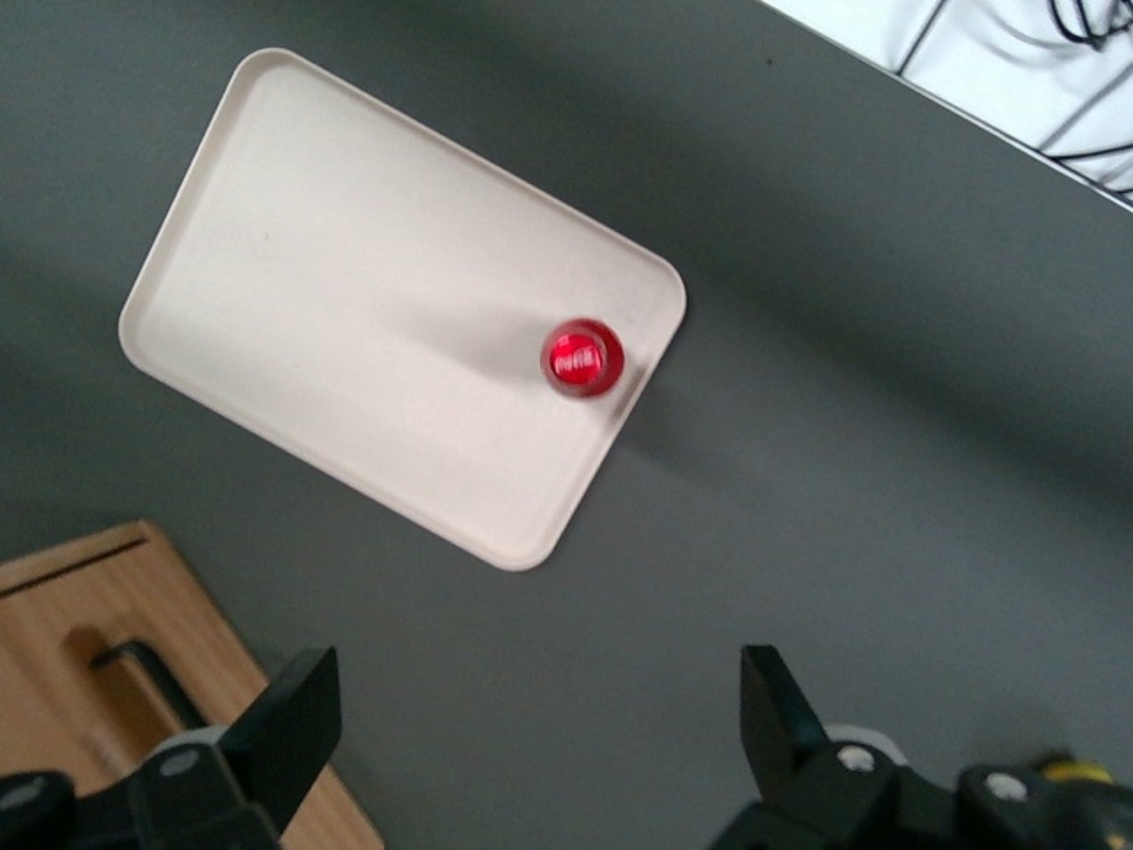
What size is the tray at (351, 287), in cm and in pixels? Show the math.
Real size ≈ 38.4 cm
Edges: (179, 190), (615, 433)
Apparent size = √((615 − 179)² + (433 − 190)²) = 499 px
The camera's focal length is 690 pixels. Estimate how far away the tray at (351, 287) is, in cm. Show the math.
Depth = focal length × real size / apparent size = 690 × 38.4 / 499 = 53.1 cm
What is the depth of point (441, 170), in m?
0.513
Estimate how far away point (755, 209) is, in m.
0.513
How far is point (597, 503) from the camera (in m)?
0.539
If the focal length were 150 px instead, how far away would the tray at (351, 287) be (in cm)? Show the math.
Depth = focal length × real size / apparent size = 150 × 38.4 / 499 = 11.5 cm
